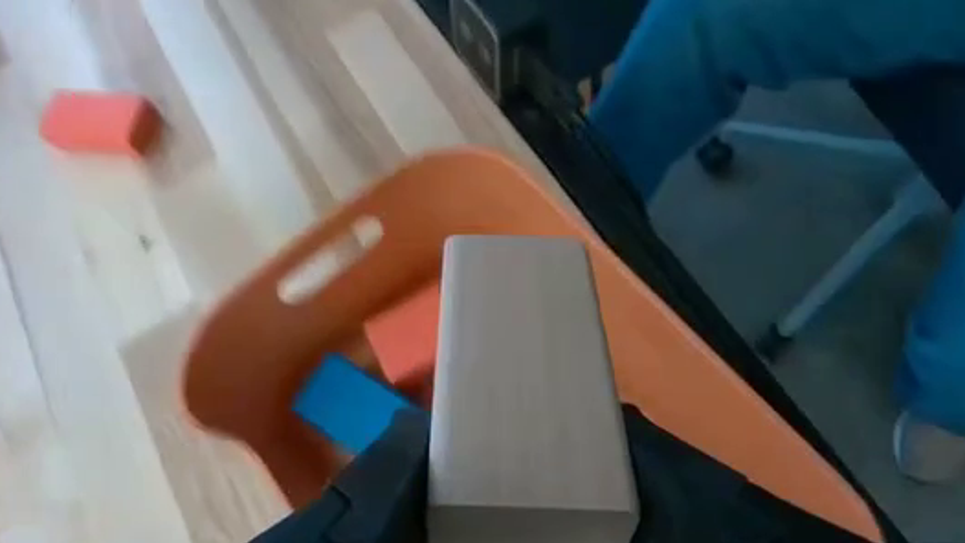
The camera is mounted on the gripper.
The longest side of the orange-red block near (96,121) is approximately 6 centimeters.
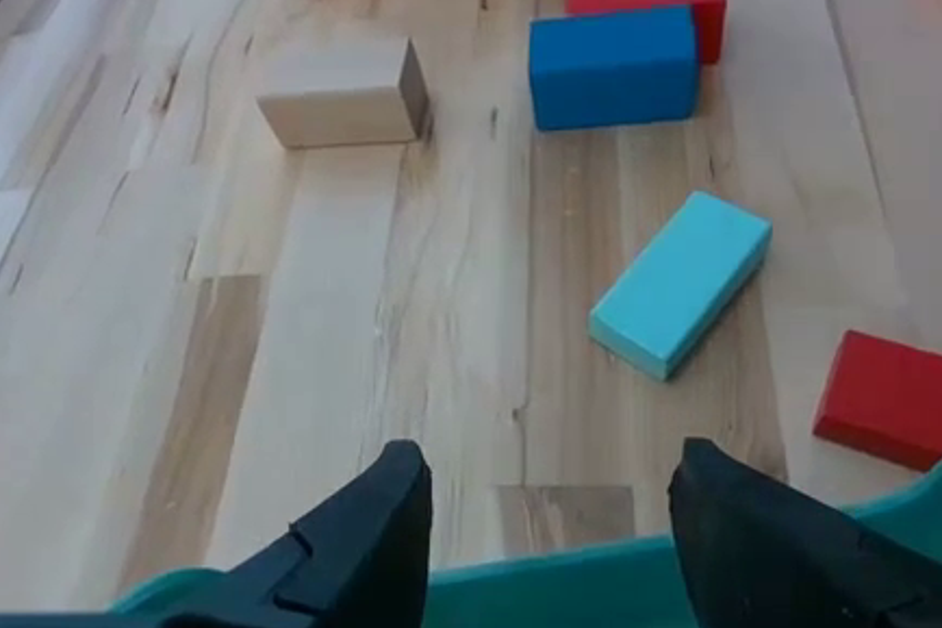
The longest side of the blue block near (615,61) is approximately 6 centimeters.
